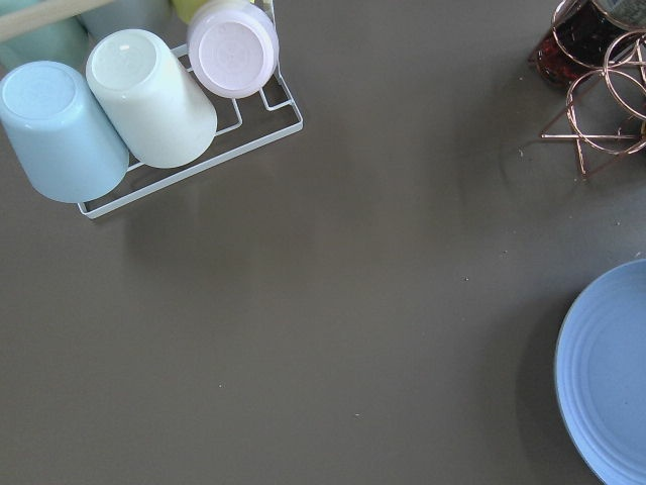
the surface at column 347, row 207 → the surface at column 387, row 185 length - 5 cm
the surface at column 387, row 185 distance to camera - 47 cm
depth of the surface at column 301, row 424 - 41 cm
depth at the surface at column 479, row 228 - 46 cm
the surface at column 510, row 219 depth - 47 cm
